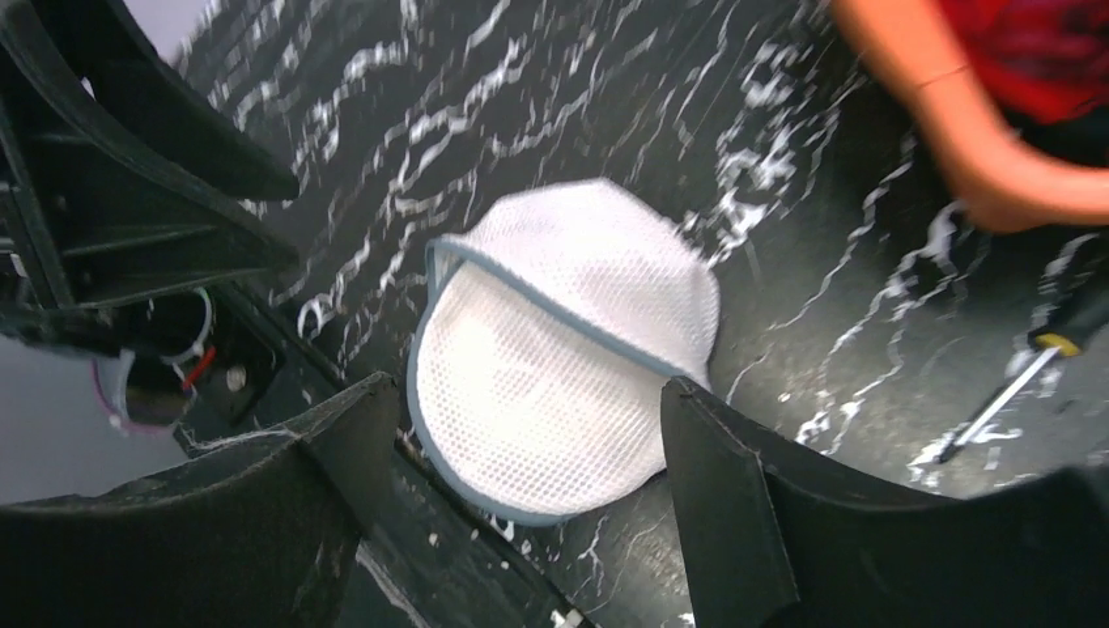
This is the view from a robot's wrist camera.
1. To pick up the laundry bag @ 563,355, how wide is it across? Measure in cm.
16.2 cm
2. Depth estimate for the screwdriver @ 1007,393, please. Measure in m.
0.269 m
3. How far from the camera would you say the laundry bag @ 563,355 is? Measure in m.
0.324 m
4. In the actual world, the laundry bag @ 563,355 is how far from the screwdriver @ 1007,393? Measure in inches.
8.7 in
